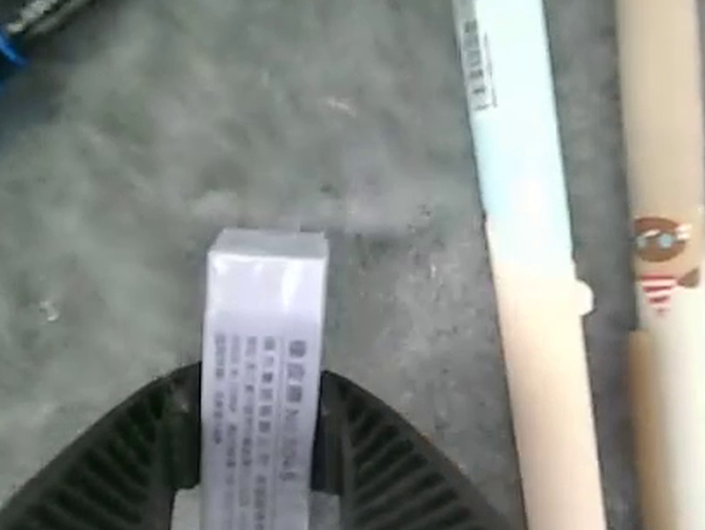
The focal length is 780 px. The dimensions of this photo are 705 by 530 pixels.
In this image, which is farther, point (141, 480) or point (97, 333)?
point (97, 333)

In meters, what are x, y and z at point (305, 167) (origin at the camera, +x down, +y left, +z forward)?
(-0.016, 0.007, 0.124)

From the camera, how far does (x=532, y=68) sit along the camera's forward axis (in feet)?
0.373

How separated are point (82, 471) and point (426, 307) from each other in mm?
60

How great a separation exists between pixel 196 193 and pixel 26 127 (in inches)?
1.11

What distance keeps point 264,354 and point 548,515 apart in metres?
0.055

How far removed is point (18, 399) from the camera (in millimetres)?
129

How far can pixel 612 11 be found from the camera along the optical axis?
12.2 cm

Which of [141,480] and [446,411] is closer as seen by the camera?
[141,480]

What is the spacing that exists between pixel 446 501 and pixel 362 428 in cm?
1.9

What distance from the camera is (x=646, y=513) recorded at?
0.438 ft

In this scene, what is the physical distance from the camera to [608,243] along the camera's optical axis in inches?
5.10

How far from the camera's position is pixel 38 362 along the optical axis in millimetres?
128

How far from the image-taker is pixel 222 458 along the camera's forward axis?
4.59 inches

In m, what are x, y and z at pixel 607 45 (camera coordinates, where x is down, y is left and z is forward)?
(-0.034, -0.039, 0.123)

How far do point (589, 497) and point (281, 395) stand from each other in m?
0.054

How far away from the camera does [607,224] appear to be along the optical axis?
0.423 ft

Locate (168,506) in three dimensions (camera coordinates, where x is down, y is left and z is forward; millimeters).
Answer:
(34, 26, 107)

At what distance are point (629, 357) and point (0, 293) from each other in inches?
4.07

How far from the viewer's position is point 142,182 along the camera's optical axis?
123mm
